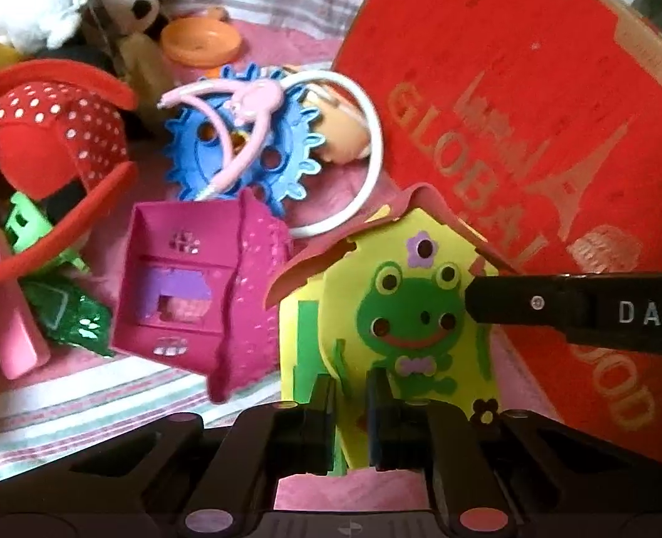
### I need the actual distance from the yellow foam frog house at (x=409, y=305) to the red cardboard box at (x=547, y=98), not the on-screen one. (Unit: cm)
That's roughly 19.8 centimeters.

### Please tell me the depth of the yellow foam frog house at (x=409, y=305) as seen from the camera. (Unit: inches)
I'd estimate 6.9 inches.

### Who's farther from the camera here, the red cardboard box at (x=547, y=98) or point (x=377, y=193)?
That's point (x=377, y=193).

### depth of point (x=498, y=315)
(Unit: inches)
Estimated at 5.9 inches.

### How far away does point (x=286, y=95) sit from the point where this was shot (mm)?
325 millimeters or so.

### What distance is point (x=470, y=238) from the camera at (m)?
Point (x=470, y=238) sits about 0.182 meters away.

